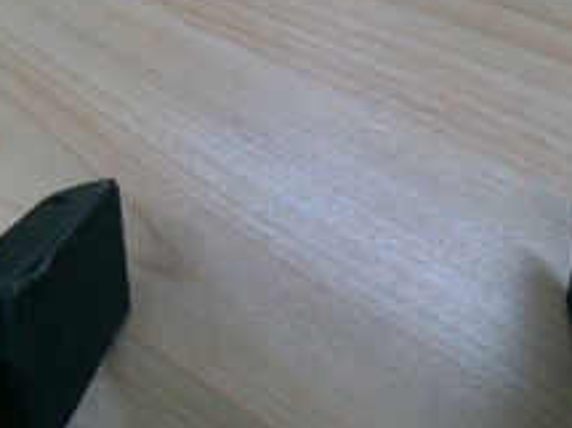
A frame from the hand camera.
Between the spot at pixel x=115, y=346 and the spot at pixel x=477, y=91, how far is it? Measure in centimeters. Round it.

9 centimeters.

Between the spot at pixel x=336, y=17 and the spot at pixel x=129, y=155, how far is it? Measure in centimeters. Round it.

6 centimeters.

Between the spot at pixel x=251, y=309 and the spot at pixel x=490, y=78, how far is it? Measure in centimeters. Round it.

7 centimeters.

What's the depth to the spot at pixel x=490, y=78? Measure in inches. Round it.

5 inches.

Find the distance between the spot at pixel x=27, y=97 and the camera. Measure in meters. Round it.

0.13 meters.

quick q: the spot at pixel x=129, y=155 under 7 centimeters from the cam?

No.

